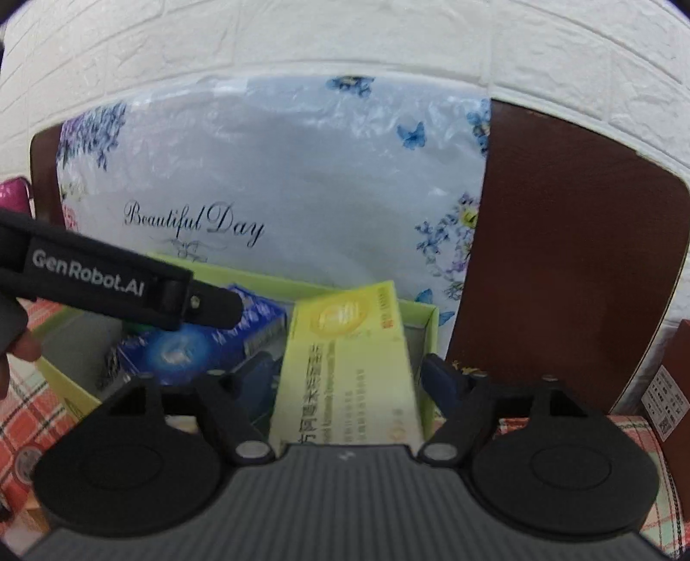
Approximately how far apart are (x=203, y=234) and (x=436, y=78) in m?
0.22

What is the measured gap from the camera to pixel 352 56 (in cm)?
19.0

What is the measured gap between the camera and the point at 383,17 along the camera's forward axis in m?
0.17

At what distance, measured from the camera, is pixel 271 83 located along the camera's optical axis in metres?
0.19

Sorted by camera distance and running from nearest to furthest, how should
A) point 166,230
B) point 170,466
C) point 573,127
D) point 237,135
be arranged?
point 170,466 → point 573,127 → point 237,135 → point 166,230

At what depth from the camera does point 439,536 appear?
3.5 cm

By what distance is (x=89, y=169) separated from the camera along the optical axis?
256 mm

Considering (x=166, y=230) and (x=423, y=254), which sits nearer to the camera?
(x=423, y=254)

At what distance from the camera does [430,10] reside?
16.1 cm

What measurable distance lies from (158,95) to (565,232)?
34.3 cm

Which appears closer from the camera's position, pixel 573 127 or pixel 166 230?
pixel 573 127

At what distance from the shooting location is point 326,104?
0.19 meters

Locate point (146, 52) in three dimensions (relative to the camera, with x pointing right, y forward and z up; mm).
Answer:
(-201, 213, 229)

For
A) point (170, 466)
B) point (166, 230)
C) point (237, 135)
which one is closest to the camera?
point (170, 466)

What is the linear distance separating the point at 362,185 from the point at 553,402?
0.566 ft

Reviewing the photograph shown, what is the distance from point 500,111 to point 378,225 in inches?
4.50

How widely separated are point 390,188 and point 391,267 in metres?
0.06

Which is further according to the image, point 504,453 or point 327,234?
point 327,234

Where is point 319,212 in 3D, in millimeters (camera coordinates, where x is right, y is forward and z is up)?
(-19, 221, 48)

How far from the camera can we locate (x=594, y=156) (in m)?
0.16

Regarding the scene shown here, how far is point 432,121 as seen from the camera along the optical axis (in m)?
0.18

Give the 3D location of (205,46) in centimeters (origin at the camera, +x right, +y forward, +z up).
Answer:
(-12.3, 20.4, 20.4)

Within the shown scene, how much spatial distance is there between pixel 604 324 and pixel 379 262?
19.7 cm
